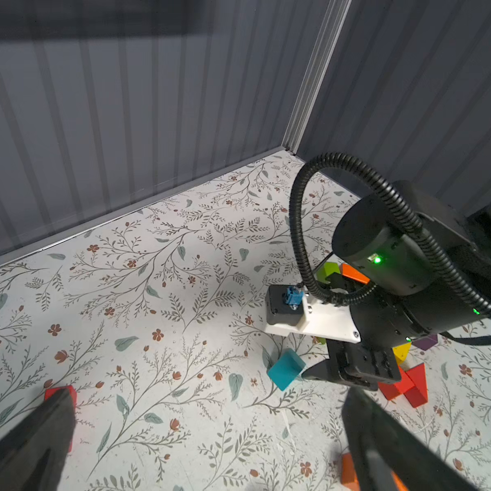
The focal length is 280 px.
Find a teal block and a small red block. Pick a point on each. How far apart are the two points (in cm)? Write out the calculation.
Teal block: at (287, 369), depth ≈ 37.3 cm
Small red block: at (415, 394), depth ≈ 37.3 cm
Offset in the image plane ≈ 17.8 cm
Depth offset = 37.3 - 37.3 = 0.0 cm
Total distance = sqrt(offset in the image plane^2 + depth offset^2) = sqrt(17.8^2 + 0.0^2) = 17.8 cm
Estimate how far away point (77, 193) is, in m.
0.51
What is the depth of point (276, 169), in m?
0.74
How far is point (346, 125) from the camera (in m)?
0.73
